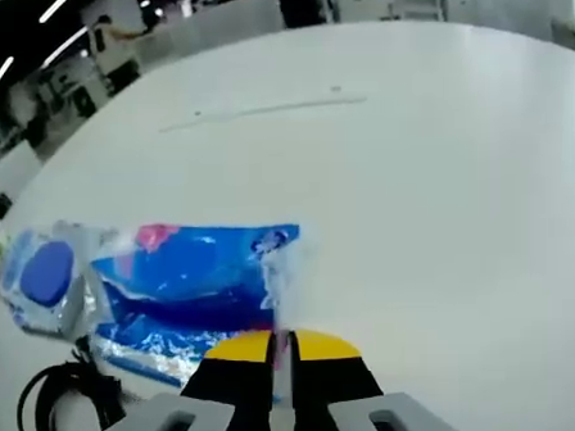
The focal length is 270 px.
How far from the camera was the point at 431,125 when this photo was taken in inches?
8.97

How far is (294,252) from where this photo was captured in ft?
0.550

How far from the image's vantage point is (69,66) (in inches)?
104.90

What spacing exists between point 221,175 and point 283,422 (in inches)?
7.96

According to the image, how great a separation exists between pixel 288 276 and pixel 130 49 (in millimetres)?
3261

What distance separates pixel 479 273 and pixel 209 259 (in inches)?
6.22

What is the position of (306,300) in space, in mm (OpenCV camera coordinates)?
(10, 47, 144)

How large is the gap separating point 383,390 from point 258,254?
0.321 ft

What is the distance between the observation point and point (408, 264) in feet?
0.471

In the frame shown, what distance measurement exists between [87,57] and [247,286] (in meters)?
4.522

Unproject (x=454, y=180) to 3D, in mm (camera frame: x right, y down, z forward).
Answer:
(127, -26, 177)

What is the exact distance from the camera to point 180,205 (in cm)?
22.3

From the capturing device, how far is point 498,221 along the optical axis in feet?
0.473

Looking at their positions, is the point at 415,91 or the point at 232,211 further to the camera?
the point at 415,91

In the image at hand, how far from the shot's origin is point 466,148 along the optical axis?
19.7 cm

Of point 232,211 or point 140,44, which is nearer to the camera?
point 232,211

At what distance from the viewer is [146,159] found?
0.303 meters

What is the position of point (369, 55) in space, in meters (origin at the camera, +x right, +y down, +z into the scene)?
(0.144, -0.273, 0.396)

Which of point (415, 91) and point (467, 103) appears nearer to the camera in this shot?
point (467, 103)

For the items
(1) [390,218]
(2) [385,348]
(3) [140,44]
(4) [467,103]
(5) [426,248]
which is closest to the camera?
(2) [385,348]

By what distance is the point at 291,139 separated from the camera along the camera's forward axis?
255mm

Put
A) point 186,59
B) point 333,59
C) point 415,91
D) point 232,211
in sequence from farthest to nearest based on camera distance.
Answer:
point 186,59 → point 333,59 → point 415,91 → point 232,211

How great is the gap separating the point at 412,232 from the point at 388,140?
103mm
